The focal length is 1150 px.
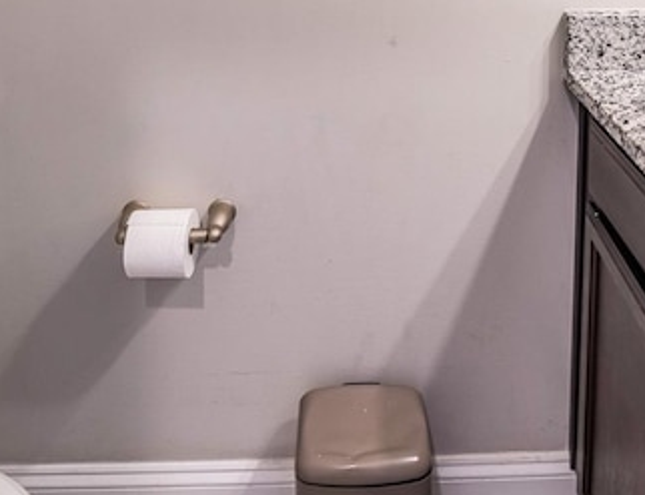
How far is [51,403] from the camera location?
1.99 m

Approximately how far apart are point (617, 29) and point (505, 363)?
600 millimetres

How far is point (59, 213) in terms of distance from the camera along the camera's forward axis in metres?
1.88

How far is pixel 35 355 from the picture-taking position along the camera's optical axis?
6.44 feet

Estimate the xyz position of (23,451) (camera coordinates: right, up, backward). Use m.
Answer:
(-0.51, -0.35, -2.02)

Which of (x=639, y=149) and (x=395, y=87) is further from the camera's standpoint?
(x=395, y=87)

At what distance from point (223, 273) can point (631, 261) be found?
721 millimetres

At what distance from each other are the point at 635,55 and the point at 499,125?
237 millimetres

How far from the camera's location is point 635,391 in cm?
144

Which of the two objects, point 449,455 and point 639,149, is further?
point 449,455

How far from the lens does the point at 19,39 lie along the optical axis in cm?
178

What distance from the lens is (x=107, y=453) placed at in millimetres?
2020

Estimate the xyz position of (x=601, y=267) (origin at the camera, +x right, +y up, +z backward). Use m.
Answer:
(0.40, -0.03, -1.64)

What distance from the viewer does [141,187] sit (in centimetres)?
186

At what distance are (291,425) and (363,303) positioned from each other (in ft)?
0.84

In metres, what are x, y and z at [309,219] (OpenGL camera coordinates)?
(-0.02, 0.05, -1.88)

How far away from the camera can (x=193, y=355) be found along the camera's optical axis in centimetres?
196

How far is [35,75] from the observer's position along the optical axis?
1801 millimetres

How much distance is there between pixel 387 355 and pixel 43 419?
598 millimetres

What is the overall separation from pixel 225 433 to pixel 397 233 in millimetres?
465

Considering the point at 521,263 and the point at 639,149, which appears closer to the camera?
the point at 639,149
